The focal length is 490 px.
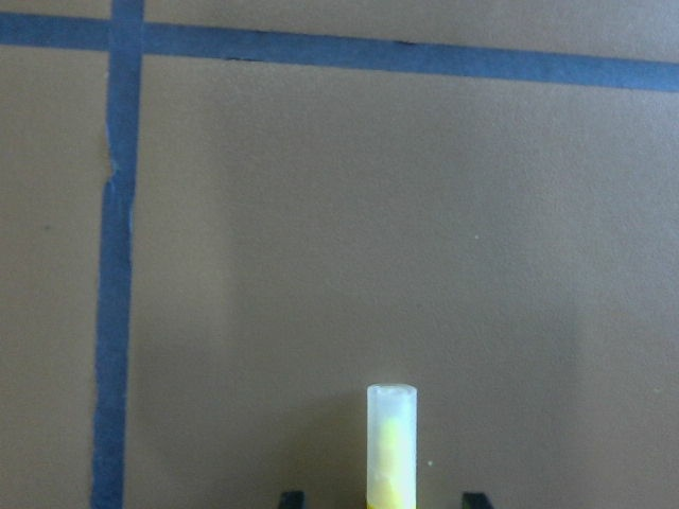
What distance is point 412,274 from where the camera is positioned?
0.537 feet

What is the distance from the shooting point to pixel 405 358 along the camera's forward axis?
164 mm

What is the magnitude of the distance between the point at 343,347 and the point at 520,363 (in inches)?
2.41

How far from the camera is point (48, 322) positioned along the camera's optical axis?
0.153m

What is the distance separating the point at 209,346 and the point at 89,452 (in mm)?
49

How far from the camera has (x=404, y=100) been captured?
6.44 inches

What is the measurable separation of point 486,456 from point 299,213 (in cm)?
10.3

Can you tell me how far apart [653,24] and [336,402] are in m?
0.172

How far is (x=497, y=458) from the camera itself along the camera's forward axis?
167 millimetres

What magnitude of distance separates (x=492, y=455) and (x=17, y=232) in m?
0.170

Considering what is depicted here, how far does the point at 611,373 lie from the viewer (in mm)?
171

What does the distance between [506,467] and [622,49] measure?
15.1 centimetres

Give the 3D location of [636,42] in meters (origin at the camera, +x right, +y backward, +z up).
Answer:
(0.104, -0.172, 0.074)

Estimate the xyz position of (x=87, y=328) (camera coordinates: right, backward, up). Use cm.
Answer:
(-8.0, -15.4, -2.4)

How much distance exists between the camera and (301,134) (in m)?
0.160

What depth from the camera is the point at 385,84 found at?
16.3 cm

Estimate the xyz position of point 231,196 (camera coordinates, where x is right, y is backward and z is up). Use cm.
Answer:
(-3.5, -15.8, 1.8)

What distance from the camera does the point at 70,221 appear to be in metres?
0.154
